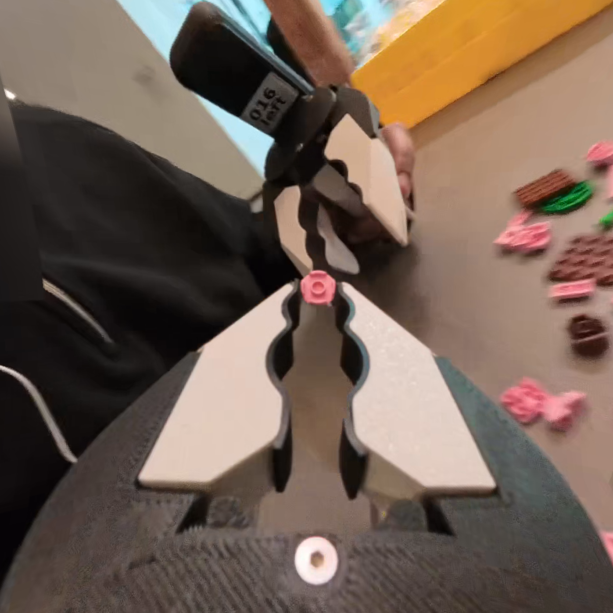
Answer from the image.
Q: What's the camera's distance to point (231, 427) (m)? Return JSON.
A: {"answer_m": 0.074}
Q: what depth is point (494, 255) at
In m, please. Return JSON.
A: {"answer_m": 0.232}
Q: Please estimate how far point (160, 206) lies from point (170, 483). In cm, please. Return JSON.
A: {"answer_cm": 34.3}
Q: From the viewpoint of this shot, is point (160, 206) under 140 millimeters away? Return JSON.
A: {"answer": false}
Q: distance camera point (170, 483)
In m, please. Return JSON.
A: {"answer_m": 0.064}
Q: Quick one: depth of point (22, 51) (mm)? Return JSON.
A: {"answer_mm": 3273}
